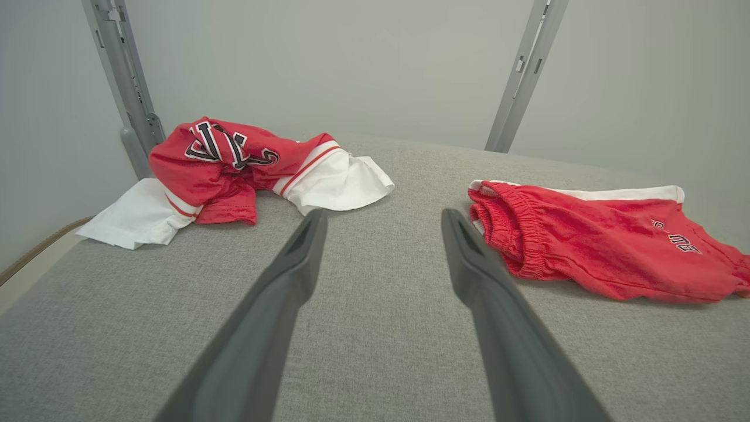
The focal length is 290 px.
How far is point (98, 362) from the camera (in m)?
0.184
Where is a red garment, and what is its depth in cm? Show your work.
Location: (220, 159)
Endpoints: (231, 221), (244, 125)
Apparent size = √((244 - 231)² + (221 - 125)²) = 97 px
Actual size ≈ 9.9 cm
Depth = focal length × actual size / apparent size = 290 × 9.9 / 97 = 29.6 cm
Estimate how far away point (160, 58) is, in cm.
72.4
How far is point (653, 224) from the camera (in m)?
0.333
